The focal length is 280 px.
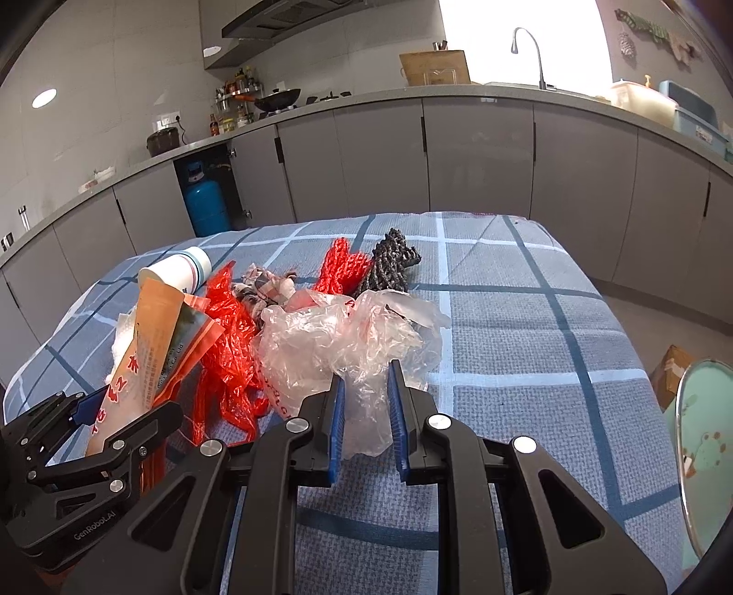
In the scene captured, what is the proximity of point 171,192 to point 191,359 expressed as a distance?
1609mm

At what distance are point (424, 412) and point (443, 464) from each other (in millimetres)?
22

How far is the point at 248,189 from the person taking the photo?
1637 mm

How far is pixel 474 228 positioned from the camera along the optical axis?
357mm

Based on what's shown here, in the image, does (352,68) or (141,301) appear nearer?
(141,301)

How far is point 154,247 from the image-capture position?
123.5 cm

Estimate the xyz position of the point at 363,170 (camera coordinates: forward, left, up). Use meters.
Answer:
(1.187, -0.003, 0.591)

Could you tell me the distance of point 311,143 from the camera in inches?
48.61

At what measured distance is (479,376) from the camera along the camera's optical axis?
0.172 meters

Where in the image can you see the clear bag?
[347, 338]

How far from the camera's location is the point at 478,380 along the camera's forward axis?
0.170 meters

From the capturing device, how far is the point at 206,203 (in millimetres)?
1545

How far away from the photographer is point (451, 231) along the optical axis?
1.161ft

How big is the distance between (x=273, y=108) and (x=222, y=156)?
484 millimetres

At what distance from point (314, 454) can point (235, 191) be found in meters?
2.086

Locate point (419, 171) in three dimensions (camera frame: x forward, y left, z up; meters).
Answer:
(1.062, -0.232, 0.531)

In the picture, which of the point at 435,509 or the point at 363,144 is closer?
the point at 435,509

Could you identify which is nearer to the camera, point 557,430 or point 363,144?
point 557,430
